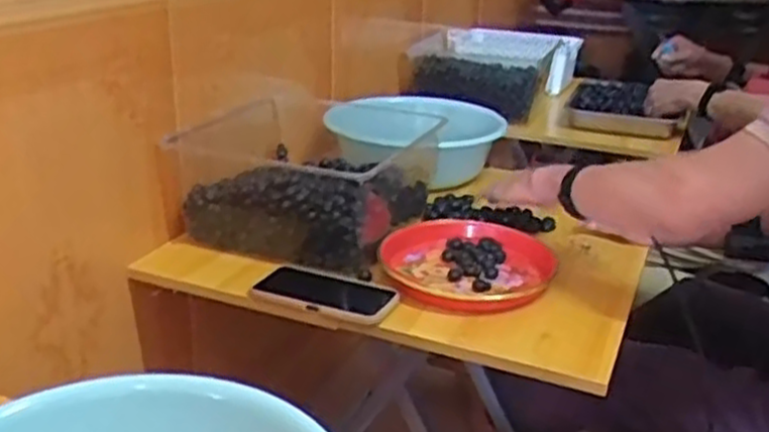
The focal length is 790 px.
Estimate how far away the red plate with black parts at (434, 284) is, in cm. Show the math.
Edge pixels: (378, 254), (552, 278)
True size ≈ 21.2 cm
Size in the image = √((552 - 378)² + (278 - 254)²) = 176 px
Distance = focal length · true size / size in the image = 790 · 21.2 / 176 = 95.2 cm
